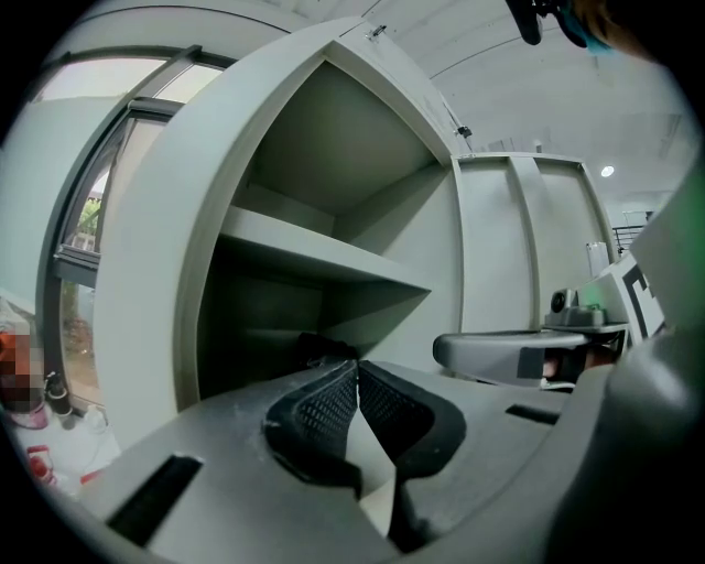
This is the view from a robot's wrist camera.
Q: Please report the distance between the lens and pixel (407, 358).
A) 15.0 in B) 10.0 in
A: B
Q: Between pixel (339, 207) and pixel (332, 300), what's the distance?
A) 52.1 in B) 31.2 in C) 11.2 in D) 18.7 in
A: C
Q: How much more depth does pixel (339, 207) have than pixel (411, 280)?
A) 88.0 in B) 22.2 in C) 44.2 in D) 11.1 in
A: D
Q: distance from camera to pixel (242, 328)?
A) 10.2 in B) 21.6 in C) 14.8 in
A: C
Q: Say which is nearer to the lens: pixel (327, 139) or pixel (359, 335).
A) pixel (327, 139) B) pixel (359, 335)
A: A
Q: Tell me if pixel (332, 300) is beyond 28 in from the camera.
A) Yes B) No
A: B
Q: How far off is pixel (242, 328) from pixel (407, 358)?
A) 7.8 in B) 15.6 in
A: B
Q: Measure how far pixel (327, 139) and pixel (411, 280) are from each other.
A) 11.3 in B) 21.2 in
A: A
